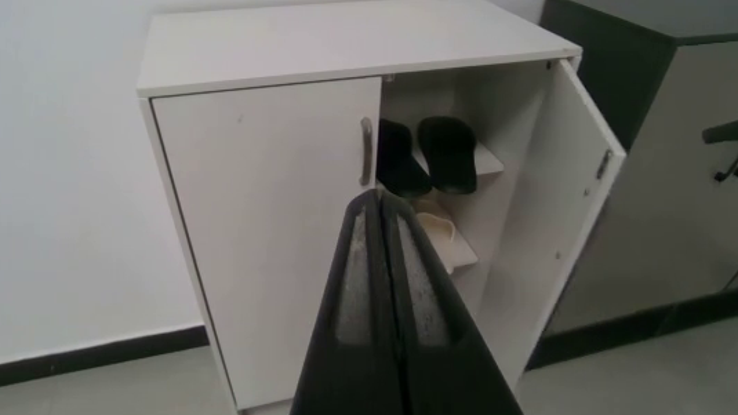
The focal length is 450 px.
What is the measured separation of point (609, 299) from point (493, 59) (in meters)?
0.745

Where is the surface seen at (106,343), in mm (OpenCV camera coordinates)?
(-623, 324, 1030)

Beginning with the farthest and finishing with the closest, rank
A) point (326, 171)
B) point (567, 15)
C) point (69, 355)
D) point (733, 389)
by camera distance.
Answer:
point (733, 389) → point (69, 355) → point (567, 15) → point (326, 171)

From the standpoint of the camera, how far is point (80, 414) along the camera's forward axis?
0.982 metres

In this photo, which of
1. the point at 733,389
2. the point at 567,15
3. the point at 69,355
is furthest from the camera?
the point at 733,389

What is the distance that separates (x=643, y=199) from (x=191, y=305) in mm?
964

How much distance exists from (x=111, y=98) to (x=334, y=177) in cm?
42.7

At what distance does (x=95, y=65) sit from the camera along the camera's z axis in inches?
27.54

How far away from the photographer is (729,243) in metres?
1.093

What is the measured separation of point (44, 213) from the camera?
809mm

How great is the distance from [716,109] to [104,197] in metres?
1.063

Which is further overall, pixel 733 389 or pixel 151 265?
pixel 733 389

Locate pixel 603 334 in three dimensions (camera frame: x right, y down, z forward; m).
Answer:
(0.610, 0.333, 1.208)

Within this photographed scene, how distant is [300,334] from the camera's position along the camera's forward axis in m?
0.773

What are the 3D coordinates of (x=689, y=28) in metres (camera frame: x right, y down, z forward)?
(0.469, -0.263, 0.708)

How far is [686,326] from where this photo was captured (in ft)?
4.415

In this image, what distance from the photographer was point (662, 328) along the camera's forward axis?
4.278 feet

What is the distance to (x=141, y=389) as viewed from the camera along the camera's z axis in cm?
103.5

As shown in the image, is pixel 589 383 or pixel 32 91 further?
pixel 589 383

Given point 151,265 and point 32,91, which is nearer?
point 32,91

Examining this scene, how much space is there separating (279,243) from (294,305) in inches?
5.55

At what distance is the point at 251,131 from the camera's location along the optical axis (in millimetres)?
519

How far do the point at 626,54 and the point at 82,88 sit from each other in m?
0.855
